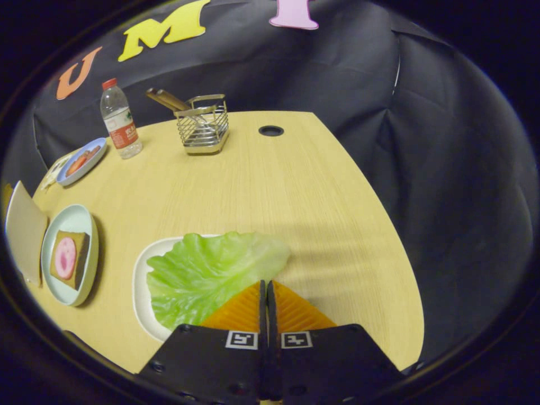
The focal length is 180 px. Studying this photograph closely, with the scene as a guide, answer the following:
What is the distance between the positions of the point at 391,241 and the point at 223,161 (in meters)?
0.296

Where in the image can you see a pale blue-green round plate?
(73, 225)

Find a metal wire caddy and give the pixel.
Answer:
[202, 130]

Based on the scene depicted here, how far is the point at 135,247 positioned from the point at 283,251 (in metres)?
0.185

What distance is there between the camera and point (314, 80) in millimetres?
486

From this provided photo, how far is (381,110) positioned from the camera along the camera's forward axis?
0.529m

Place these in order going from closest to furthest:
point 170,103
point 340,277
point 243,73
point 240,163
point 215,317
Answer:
point 215,317
point 340,277
point 170,103
point 240,163
point 243,73

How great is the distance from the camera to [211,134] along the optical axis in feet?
0.964

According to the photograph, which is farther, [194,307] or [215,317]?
[194,307]

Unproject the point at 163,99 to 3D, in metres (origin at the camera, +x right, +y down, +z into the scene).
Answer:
(-0.146, -0.164, 0.175)

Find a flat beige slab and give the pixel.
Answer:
[24,230]

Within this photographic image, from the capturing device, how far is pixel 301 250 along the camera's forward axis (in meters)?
0.187

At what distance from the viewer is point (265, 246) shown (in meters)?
0.169

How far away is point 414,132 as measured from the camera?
16.69 inches

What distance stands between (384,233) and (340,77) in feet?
2.050

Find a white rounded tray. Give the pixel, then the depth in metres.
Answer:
(141, 281), 0.136 metres

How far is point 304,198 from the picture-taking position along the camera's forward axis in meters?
0.241

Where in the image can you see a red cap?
[109, 84]

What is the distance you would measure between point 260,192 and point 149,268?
0.181 meters

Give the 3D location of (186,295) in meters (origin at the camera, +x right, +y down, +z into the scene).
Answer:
(-0.074, 0.094, 0.127)

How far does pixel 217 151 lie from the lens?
31.4cm

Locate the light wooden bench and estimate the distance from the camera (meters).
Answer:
(265, 185), 0.257 meters

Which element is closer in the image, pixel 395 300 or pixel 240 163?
pixel 395 300
